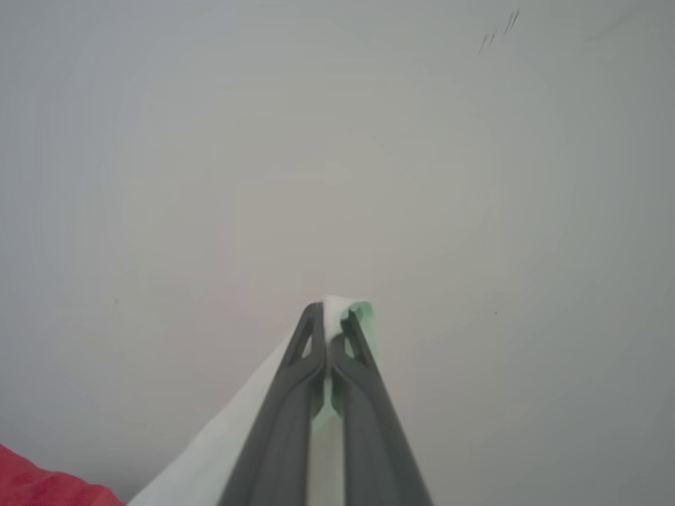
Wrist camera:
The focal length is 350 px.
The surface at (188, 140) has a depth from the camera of 16.4 inches.
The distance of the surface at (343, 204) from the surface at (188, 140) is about 8.1 inches.
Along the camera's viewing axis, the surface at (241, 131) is 15.9 inches out.
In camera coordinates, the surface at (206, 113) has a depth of 16.0 inches.
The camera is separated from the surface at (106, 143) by 16.9 inches.
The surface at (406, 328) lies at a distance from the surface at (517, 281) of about 5.1 inches.
